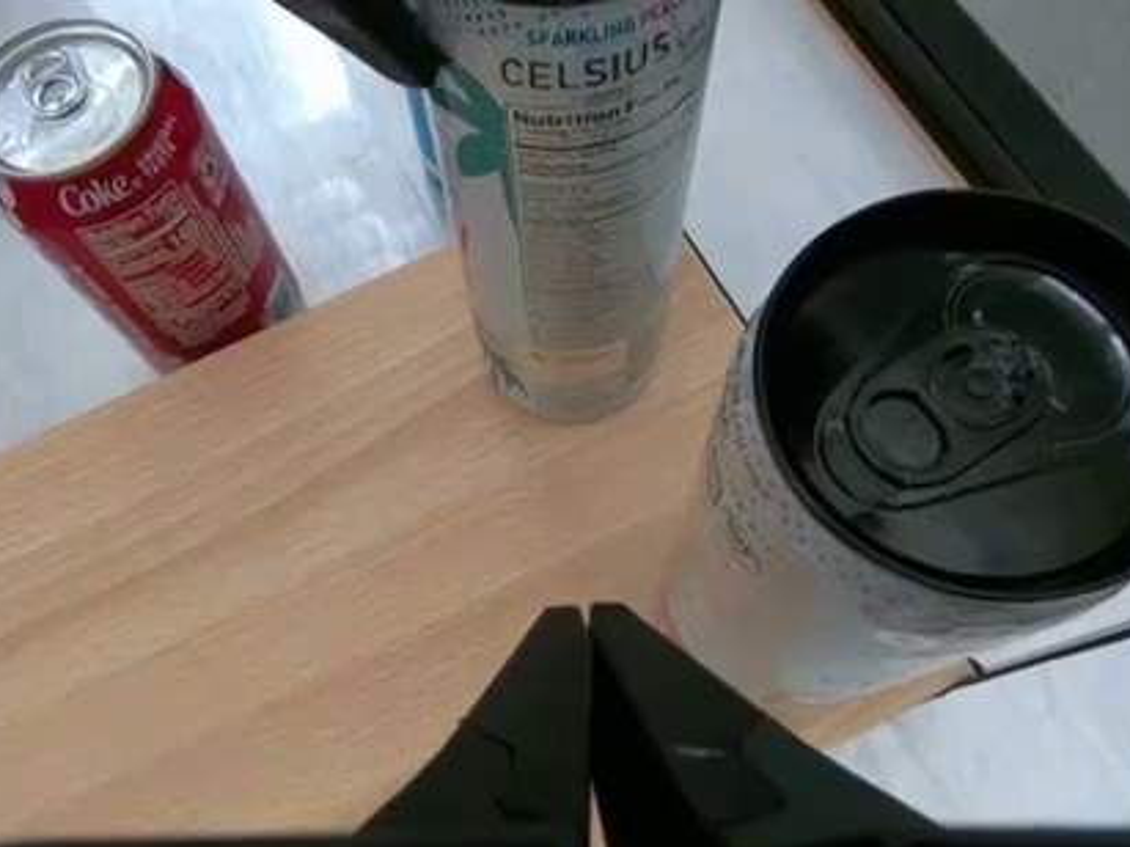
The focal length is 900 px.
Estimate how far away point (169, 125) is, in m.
0.240
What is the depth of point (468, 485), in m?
0.275
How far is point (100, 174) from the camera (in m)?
0.234
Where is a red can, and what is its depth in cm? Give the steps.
Pixel: (111, 180)
Edge pixels: (37, 240), (216, 138)
Apparent size = √((216 − 37)² + (240 − 138)²) = 206 px
Real size ≈ 5.8 cm
Distance from the camera = focal length × real size ÷ apparent size = 900 × 5.8 ÷ 206 = 25.3 cm
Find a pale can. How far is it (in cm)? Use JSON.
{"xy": [966, 455], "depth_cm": 11.1}
